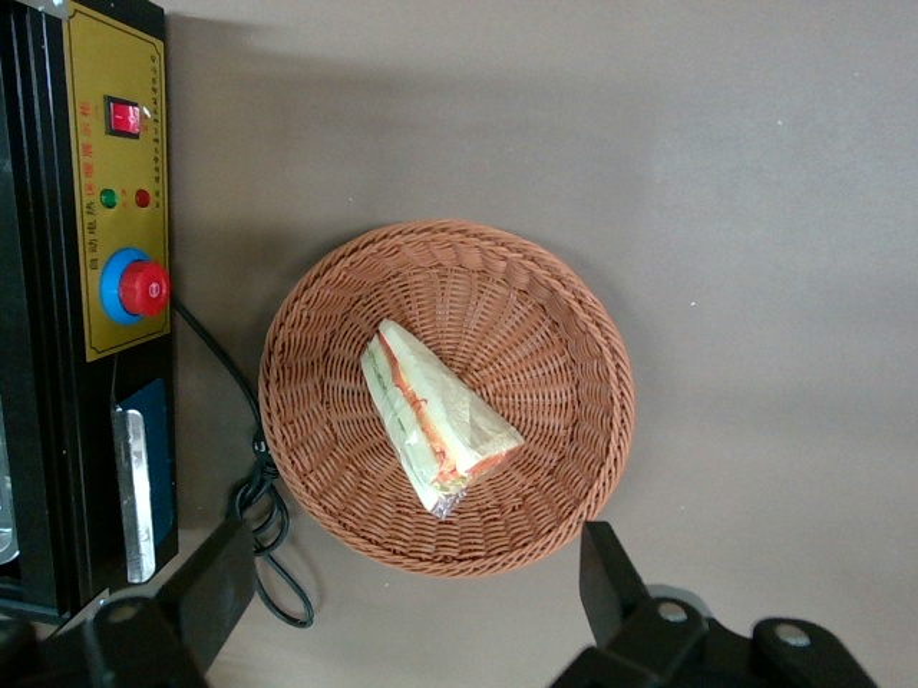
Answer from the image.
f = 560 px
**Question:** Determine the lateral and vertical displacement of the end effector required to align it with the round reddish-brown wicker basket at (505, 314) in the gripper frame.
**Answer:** Shift it 48 mm right and 34 mm up.

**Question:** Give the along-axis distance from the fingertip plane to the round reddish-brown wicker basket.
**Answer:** 290 mm forward.

